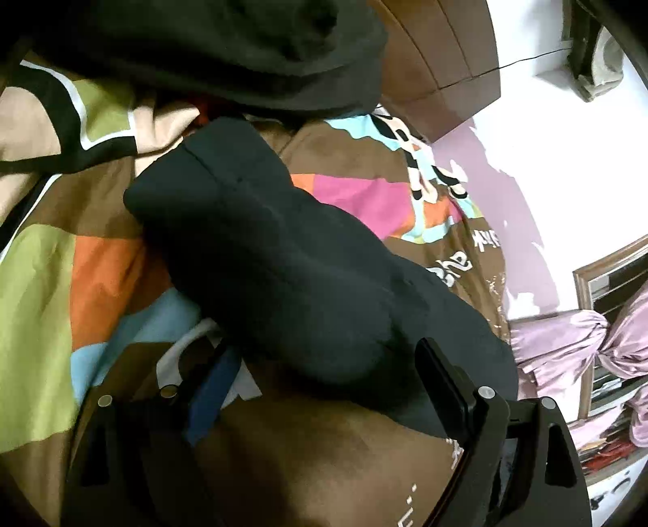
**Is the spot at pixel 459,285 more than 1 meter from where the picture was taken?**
no

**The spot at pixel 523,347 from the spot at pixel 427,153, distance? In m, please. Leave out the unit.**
0.985

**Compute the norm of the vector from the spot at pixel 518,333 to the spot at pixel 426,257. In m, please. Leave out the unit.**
0.915

